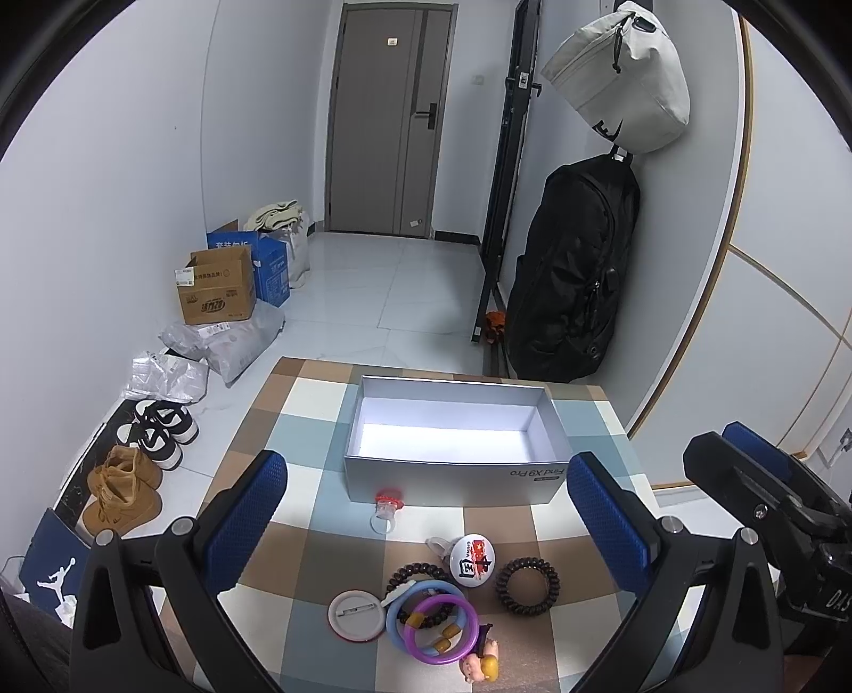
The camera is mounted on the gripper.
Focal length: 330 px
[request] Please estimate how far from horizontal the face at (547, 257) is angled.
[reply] About 81 deg.
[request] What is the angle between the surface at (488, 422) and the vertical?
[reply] About 10 deg.
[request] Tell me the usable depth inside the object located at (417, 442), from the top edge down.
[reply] About 2.3 inches.
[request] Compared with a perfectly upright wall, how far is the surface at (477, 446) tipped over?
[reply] About 89 deg.
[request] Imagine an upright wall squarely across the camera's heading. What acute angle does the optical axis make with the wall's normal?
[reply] About 33 deg.
